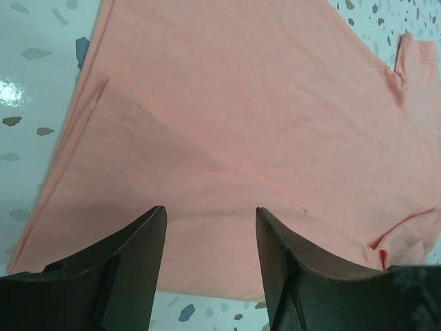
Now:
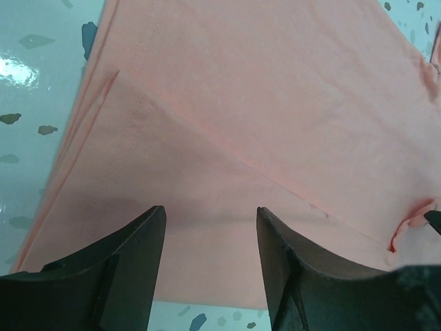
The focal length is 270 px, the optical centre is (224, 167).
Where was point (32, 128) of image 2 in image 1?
[31, 130]
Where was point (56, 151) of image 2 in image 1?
[52, 150]
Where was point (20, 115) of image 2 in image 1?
[20, 118]
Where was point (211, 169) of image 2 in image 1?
[194, 167]
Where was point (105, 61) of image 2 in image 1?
[96, 70]
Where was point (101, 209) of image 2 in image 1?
[94, 203]
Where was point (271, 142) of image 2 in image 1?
[250, 142]
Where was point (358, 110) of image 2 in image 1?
[330, 114]
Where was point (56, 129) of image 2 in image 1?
[53, 130]
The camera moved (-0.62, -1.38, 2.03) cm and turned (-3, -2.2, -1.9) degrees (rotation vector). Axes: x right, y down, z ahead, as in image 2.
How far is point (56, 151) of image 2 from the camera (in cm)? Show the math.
Match in image 1: (52, 150)
Lens distortion: small
With the camera's turn undone = (52, 150) rotated by (3, 2.2, 1.9) degrees = (66, 131)
Shift in y = 131 - 151 = -20 px
Pixels from centre = 131 - 167 = -36 px
Depth = (focal length · move down - pixels from centre · move ahead) / shift = (270 · (-1.38) - (-36) · 2.03) / (-20) = (-372.6 - (-73.08)) / (-20) = -299.52 / (-20) = 15.0 cm
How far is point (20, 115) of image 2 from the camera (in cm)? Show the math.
Match in image 1: (20, 118)
Lens distortion: small
With the camera's turn undone = (20, 118) rotated by (3, 2.2, 1.9) degrees = (36, 98)
Shift in y = 98 - 115 = -17 px
Pixels from centre = 98 - 167 = -69 px
Depth = (focal length · move down - pixels from centre · move ahead) / shift = (270 · (-1.38) - (-69) · 2.03) / (-17) = (-372.6 - (-140.07)) / (-17) = -232.53 / (-17) = 13.7 cm
